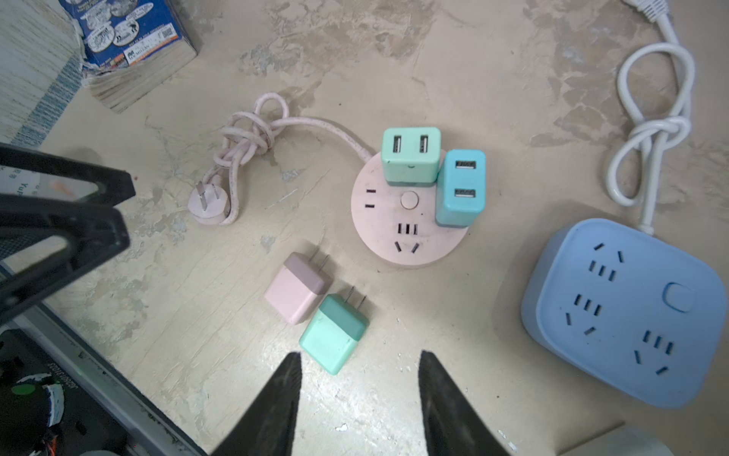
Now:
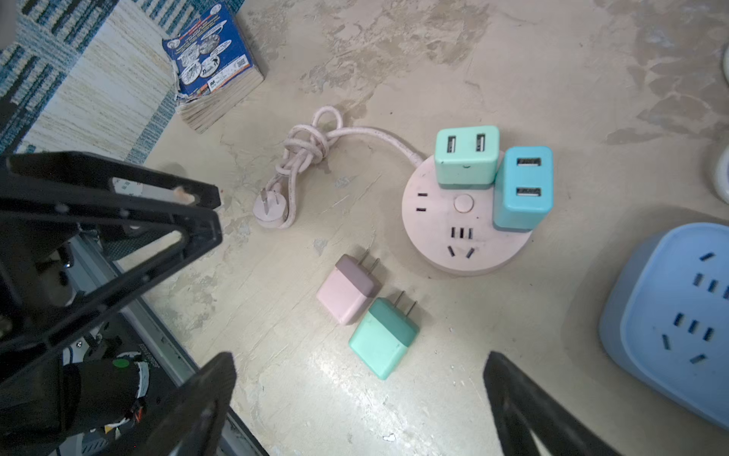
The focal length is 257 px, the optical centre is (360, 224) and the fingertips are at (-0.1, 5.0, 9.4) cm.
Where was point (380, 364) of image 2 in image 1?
[331, 360]
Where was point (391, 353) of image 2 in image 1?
[342, 348]
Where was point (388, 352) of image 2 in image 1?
[339, 347]
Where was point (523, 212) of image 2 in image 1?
[460, 212]
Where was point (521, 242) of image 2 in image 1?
[459, 236]
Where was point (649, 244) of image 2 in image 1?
[559, 237]
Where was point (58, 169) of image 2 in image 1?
out of view
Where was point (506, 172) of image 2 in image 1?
[446, 174]
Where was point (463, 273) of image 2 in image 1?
[409, 266]
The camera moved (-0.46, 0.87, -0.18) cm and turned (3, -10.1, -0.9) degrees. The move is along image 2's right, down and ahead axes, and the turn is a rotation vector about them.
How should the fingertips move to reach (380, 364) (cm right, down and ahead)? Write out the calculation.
Match in image 1: (331, 360)
Lens distortion: small, but non-square pixels can throw off triangulation
Depth ≈ 19.8 cm
Right of the camera ≈ 1.5 cm
Down from the camera ≈ 10.1 cm
From the fingertips = (right, down, depth) - fingertips = (1.5, 10.1, 19.8) - (-0.1, 5.0, 9.4) = (1.6, 5.1, 10.4) cm
Between the fingers? no
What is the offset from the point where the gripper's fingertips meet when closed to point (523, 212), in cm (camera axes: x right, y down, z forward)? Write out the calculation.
Match in image 1: (460, 212)
Lens distortion: small
Without the rotation = (460, 212) rotated by (-3, 10.1, 0.9) degrees = (517, 227)
Disparity in y = 227 - 212 = 15 px
Pixels from centre = 227 - 224 = 3 px
Depth = (focal length × move down - pixels from centre × move ahead) / disparity = (257 × 0.87 - 3 × (-0.18)) / 15 = (223.59 - (-0.54)) / 15 = 224.13 / 15 = 14.9 cm
Right of the camera = (x - centre x) × depth / focal length = (523 - 360) × 14.9 / 257 = 9.5 cm
Down from the camera = (y - centre y) × depth / focal length = (212 - 224) × 14.9 / 257 = -0.7 cm
From the fingertips = (right, down, depth) - fingertips = (9.5, -0.7, 14.9) - (-0.1, 5.0, 9.4) = (9.6, -5.7, 5.5) cm
Between the fingers? no
